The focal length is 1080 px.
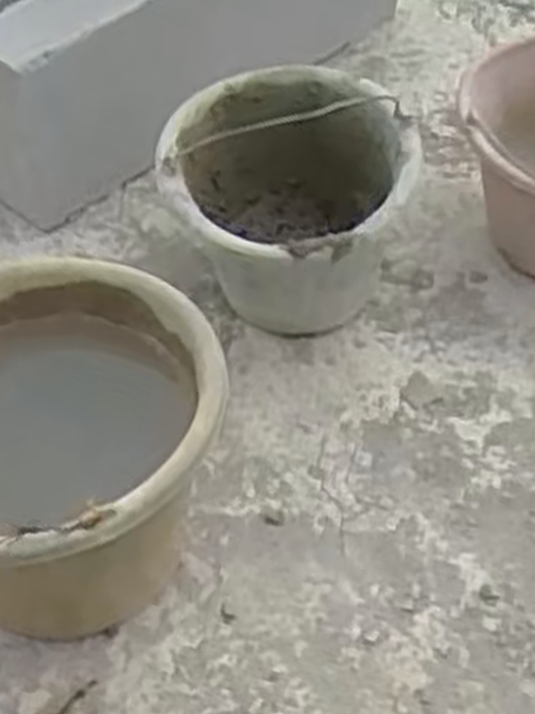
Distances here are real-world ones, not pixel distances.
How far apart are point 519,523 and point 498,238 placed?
30.3 cm

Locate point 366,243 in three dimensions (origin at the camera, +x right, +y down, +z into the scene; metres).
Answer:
(0.084, -0.097, 0.929)

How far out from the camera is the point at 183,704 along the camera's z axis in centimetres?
79.4

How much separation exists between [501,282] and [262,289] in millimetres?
262

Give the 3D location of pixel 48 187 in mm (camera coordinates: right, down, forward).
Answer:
(-226, -174, 1109)

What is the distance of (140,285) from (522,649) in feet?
1.318

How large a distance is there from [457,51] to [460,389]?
536mm

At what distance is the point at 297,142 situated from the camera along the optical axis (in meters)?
1.064

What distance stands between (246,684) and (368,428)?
0.862ft

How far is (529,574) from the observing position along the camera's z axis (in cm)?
87.2

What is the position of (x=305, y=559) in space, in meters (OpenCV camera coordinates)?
(0.031, 0.166, 0.887)

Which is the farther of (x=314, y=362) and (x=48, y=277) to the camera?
(x=314, y=362)

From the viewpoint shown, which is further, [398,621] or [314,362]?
[314,362]

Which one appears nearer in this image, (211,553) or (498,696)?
(498,696)

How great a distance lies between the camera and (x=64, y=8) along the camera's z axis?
1066mm

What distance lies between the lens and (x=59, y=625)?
79.7cm

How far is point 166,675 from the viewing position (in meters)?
0.812

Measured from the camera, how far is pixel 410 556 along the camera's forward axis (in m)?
0.887

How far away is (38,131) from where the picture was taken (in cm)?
105.1

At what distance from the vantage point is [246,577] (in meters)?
0.876

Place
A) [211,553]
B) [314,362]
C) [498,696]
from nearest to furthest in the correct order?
1. [498,696]
2. [211,553]
3. [314,362]

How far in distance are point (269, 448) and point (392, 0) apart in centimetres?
77.2

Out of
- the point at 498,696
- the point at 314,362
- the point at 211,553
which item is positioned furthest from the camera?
the point at 314,362
